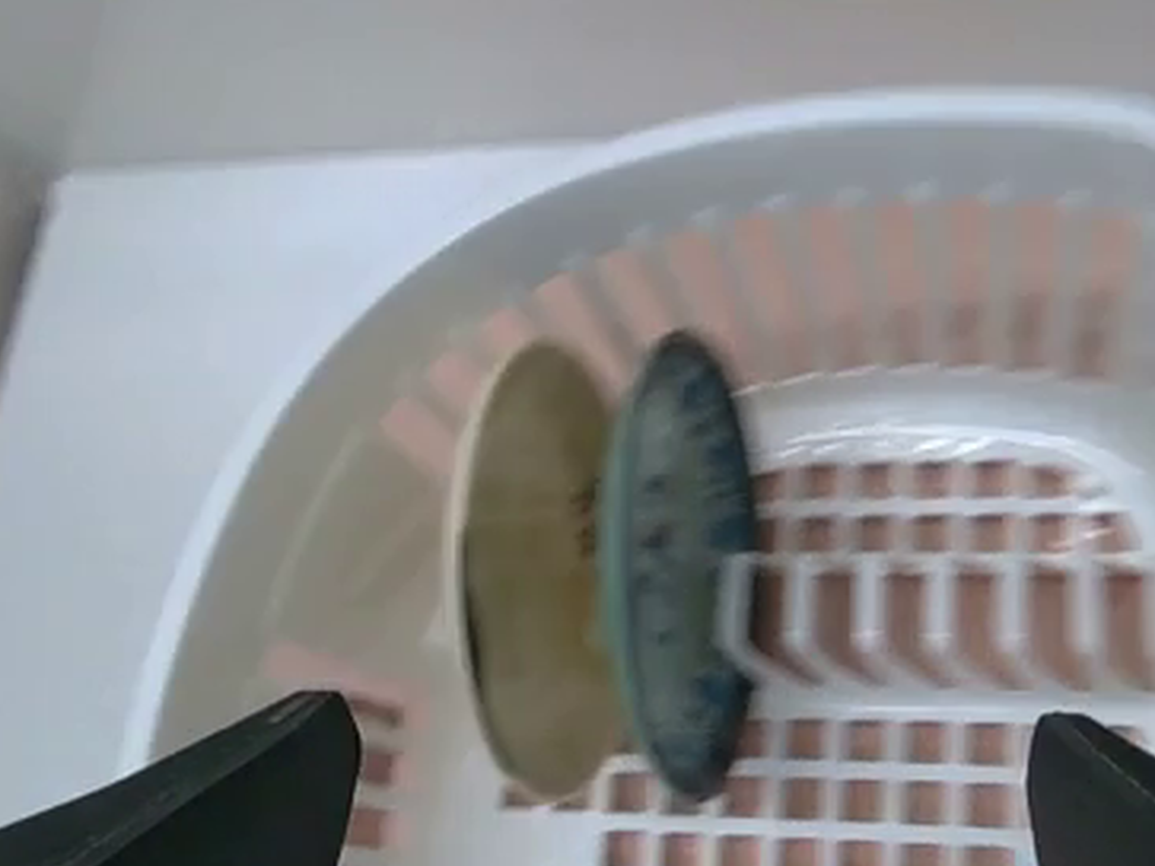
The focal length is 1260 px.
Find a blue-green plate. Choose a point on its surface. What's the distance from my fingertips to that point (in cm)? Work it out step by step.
Where the fingertips would meet: at (683, 728), depth ≈ 14.9 cm
Blue-green plate: at (672, 561), depth ≈ 40.3 cm
Forward = object depth - fingertip depth = 40.3 - 14.9 = 25.4 cm
Right of the fingertips ≈ -1.4 cm
Down from the fingertips ≈ -2.5 cm
Straight-line distance = √(forward² + right² + down²) = √(25.4² + (-1.4)² + (-2.5)²) = 25.6 cm
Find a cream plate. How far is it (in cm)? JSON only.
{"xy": [529, 577], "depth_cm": 38.4}
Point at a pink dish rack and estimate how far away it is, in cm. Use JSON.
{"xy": [991, 125], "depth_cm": 34.4}
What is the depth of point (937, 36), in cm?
48.7
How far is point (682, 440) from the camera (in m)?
0.40
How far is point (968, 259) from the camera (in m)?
0.40
